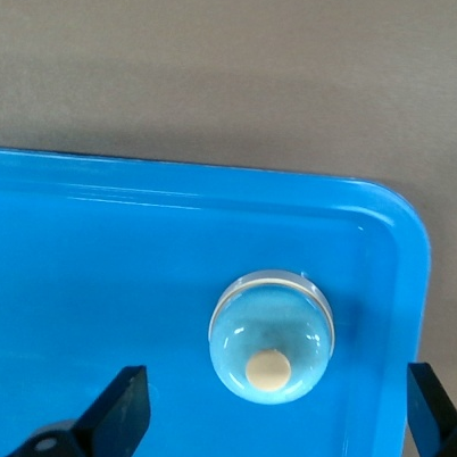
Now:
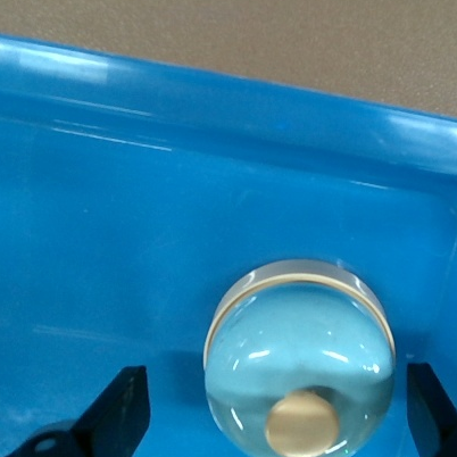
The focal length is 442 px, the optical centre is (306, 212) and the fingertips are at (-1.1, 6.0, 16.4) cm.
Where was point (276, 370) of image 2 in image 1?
[250, 339]
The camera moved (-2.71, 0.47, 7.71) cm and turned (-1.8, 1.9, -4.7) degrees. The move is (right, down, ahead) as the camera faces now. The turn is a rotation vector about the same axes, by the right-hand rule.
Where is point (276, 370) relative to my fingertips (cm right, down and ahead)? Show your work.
Match in image 1: (250, 339)
Lens distortion: small
With the camera's turn undone = (250, 339) rotated by (1.8, -1.9, 4.7) degrees = (226, 319)
Shift in y = 319 - 370 = -51 px
Pixels from centre = 319 - 212 = 107 px
Depth = (focal length × move down - pixels from centre × move ahead) / shift = (442 × 0.47 - 107 × 7.71) / (-51) = (207.74 - 824.97) / (-51) = -617.23 / (-51) = 12.1 cm
Right of the camera = (x - centre x) × depth / focal length = (276 - 306) × 12.1 / 442 = -0.8 cm
Down from the camera = (y - centre y) × depth / focal length = (370 - 212) × 12.1 / 442 = 4.3 cm
From the fingertips = (right, down, depth) - fingertips = (-0.8, 4.3, 12.1) - (-1.1, 6.0, 16.4) = (0.3, -1.7, -4.3) cm
Between the fingers? no
